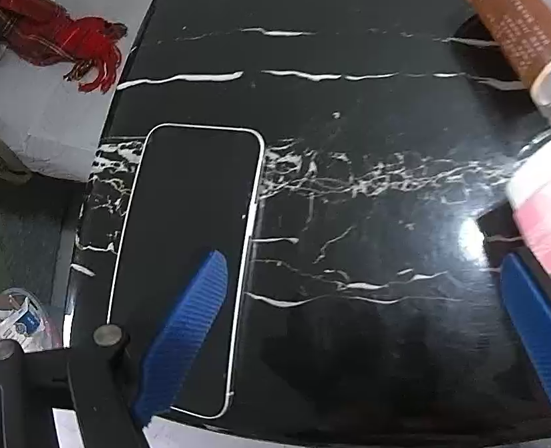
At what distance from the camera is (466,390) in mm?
166

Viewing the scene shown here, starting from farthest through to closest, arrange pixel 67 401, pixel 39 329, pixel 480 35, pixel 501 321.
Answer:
pixel 39 329, pixel 480 35, pixel 501 321, pixel 67 401

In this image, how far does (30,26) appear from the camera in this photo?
60.0cm

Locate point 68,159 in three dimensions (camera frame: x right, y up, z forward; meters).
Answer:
(-0.357, 0.088, 0.632)

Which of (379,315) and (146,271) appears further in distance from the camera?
(146,271)

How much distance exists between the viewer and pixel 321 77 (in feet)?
0.72

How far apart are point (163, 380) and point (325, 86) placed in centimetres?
18.0

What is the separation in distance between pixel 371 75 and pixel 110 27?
639 mm

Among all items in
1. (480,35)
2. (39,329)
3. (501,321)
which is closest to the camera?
(501,321)

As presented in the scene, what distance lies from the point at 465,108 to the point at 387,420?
16.5cm

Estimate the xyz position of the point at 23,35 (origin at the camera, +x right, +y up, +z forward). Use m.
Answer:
(-0.487, 0.299, 0.595)

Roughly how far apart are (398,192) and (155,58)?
17.9 centimetres

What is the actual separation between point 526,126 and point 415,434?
0.17m

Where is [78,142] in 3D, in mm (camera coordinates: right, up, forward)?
(-331, 113, 616)

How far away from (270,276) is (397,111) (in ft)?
0.35

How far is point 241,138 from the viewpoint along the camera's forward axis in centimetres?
21.1

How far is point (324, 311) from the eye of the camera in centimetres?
19.0

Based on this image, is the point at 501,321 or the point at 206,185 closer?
the point at 501,321

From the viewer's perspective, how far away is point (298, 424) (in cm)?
18.1

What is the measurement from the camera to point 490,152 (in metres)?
0.19

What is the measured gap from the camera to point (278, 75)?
0.741ft

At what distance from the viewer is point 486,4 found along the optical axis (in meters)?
0.17

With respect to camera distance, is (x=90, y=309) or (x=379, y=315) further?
(x=90, y=309)
